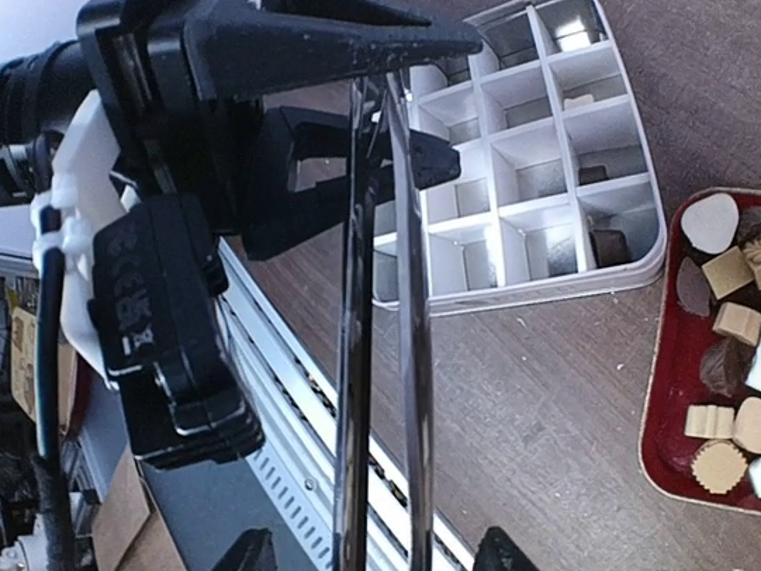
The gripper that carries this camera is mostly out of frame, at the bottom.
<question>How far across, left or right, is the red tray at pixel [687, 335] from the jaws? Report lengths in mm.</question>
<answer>Right 175 mm</answer>
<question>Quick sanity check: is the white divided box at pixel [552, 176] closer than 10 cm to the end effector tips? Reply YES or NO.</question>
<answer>NO</answer>
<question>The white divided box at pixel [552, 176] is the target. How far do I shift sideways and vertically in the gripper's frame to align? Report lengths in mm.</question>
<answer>Right 116 mm, up 44 mm</answer>
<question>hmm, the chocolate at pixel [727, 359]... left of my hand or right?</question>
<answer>Right</answer>
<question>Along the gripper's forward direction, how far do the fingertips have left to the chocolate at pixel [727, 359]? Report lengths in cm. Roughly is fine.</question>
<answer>10 cm</answer>
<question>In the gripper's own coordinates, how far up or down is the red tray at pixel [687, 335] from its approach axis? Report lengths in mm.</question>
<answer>Down 21 mm</answer>
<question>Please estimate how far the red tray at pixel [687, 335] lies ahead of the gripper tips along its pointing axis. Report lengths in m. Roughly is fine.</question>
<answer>0.13 m</answer>
